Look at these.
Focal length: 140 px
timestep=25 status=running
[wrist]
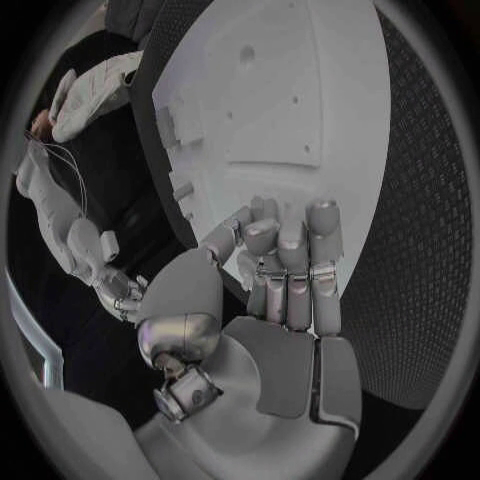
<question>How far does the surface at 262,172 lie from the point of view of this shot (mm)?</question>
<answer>~135 mm.</answer>
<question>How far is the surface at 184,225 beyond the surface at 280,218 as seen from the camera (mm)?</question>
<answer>~324 mm.</answer>
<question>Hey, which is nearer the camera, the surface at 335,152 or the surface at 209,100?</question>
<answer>The surface at 335,152.</answer>
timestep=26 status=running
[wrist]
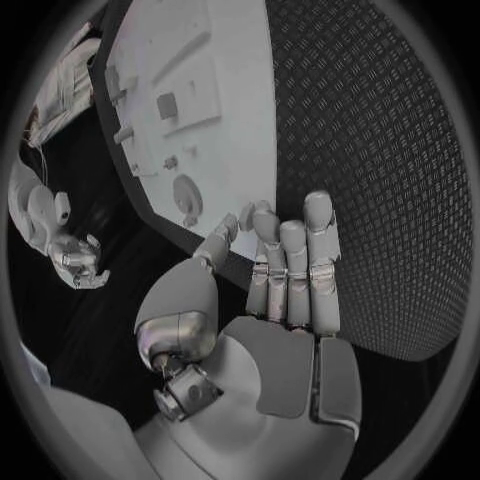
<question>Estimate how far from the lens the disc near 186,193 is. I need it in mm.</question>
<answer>~192 mm.</answer>
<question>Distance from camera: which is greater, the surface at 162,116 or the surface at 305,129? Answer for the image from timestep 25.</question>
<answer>The surface at 162,116.</answer>
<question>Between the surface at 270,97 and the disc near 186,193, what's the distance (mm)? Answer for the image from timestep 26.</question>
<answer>~156 mm.</answer>
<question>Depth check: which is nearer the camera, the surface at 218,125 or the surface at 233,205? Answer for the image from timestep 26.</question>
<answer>The surface at 218,125.</answer>
